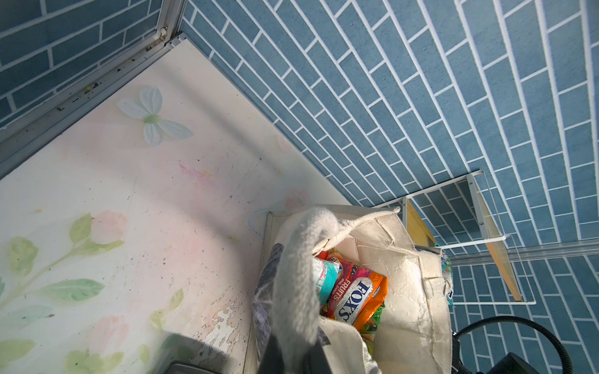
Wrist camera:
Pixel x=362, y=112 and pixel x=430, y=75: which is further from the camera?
pixel x=362, y=112

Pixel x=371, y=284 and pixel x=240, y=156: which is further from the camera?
pixel x=240, y=156

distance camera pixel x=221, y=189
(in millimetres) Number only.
437

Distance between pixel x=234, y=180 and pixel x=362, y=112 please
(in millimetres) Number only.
350

